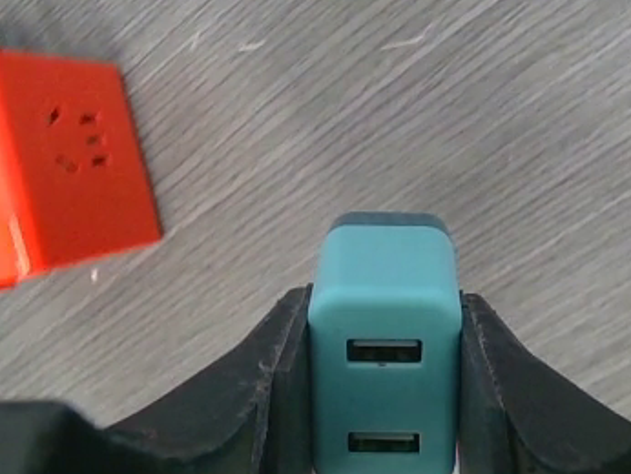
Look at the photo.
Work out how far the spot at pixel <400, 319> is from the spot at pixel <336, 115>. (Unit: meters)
~0.107 m
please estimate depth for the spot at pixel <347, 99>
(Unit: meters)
~0.211 m
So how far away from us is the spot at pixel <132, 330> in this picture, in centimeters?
~25.1 cm
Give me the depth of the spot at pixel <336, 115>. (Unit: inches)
~8.4 in
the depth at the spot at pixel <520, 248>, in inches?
~7.8 in
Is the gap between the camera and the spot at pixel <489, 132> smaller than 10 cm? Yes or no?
no
